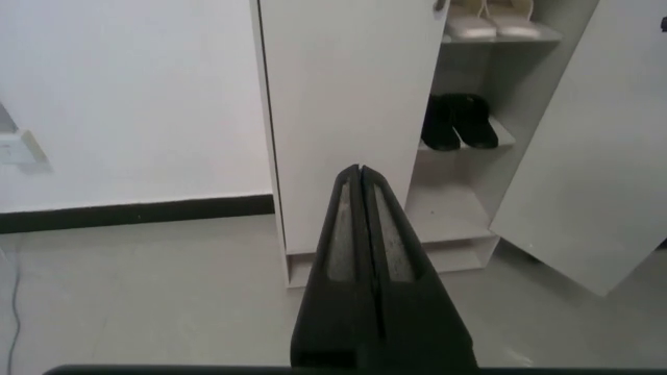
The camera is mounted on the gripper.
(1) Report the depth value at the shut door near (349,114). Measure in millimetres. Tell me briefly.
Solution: The z-distance from the camera to the shut door near (349,114) is 503 millimetres.
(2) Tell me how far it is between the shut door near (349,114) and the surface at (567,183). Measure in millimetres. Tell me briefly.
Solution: From the shut door near (349,114) to the surface at (567,183) it is 414 millimetres.
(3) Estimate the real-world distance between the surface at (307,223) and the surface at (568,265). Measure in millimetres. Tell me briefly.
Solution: The Euclidean distance from the surface at (307,223) to the surface at (568,265) measures 516 millimetres.
